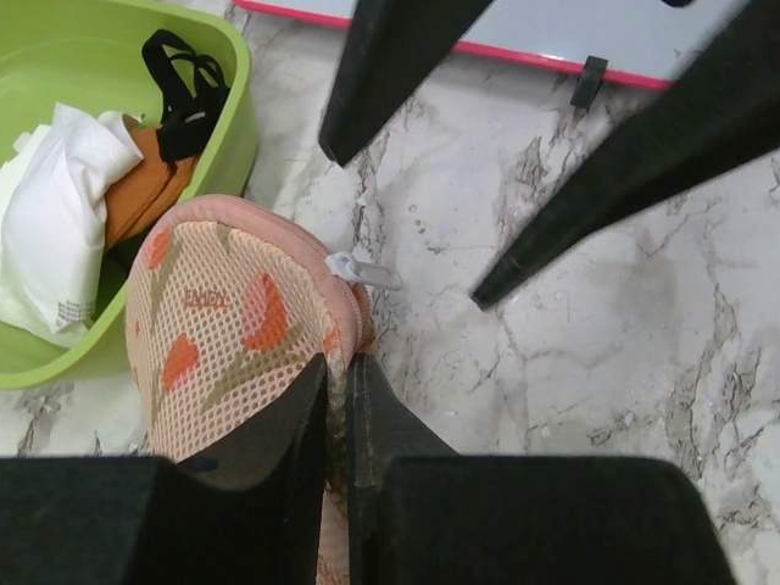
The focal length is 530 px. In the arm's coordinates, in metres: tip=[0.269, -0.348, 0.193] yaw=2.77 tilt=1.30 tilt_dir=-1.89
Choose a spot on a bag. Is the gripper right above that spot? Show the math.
Bag: at (249, 301)
Going straight down, the gripper lands at: (340, 364)
Error right in the image ~ -0.032 m
Error up in the image ~ 0.024 m
Image right, in the arm's axes = (cos(yaw), sin(yaw)) = (cos(2.77), sin(2.77)) = (-0.932, 0.363)
Image up, in the arm's axes = (-sin(yaw), cos(yaw)) = (-0.363, -0.932)
Move = error right * image right + error up * image up = -0.032 * (-0.932, 0.363) + 0.024 * (-0.363, -0.932) = (0.021, -0.034) m
New position = tip + move = (0.269, -0.348) + (0.021, -0.034) = (0.290, -0.382) m
Length of the move = sqrt(0.021**2 + (-0.034)**2) = 0.040 m
Lined up (within 0.02 m)? 0.040 >= 0.02, so no
